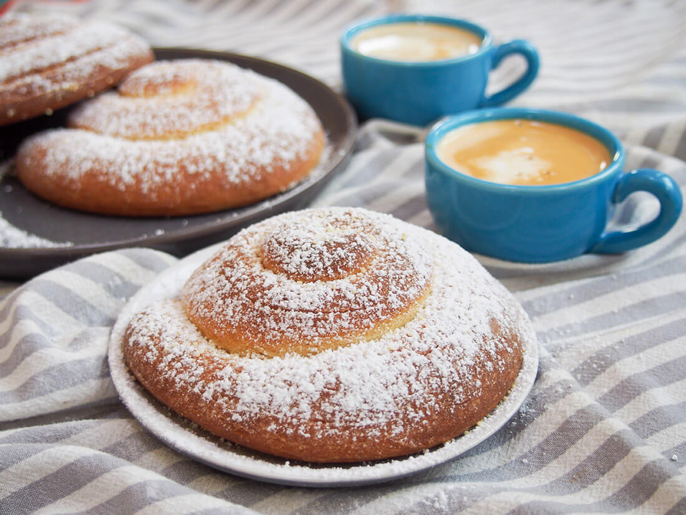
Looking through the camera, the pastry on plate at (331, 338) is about 13.8 inches away.
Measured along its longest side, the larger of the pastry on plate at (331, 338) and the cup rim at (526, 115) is the pastry on plate.
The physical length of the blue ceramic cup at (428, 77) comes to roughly 4.4 inches.
